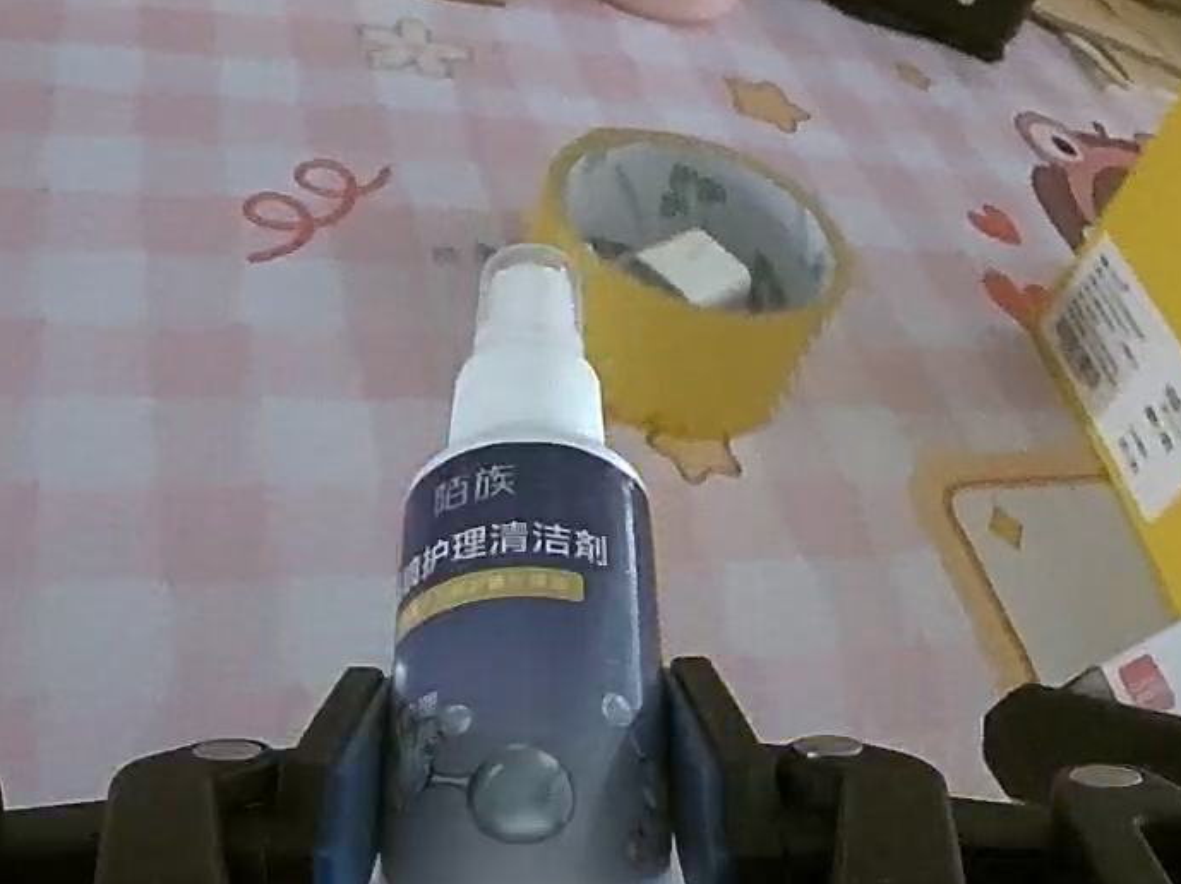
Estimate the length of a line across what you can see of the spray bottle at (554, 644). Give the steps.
True size ≈ 3.0 cm
Edges: (393, 644), (659, 644)
Size in pixels = 659 − 393 = 266 px
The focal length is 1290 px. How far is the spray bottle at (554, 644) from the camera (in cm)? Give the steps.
Depth = focal length × true size ÷ size in pixels = 1290 × 3.0 ÷ 266 = 14.5 cm
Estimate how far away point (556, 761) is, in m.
0.125
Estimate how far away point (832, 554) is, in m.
0.326
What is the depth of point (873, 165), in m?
0.483
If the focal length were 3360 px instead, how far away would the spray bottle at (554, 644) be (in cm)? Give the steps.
Depth = focal length × true size ÷ size in pixels = 3360 × 3.0 ÷ 266 = 37.9 cm
